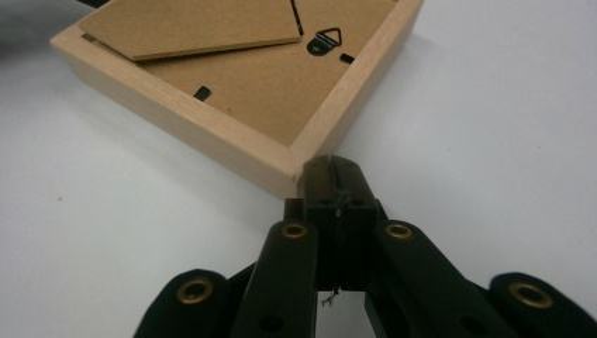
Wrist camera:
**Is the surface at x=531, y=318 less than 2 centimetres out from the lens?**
No.

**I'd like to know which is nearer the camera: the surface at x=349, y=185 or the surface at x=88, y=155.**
The surface at x=349, y=185.

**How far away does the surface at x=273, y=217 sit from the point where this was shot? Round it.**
12 centimetres.

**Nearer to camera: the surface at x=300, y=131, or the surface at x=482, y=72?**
The surface at x=300, y=131.

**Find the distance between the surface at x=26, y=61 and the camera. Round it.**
16 centimetres.

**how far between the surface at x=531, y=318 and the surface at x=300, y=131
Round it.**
7 centimetres.

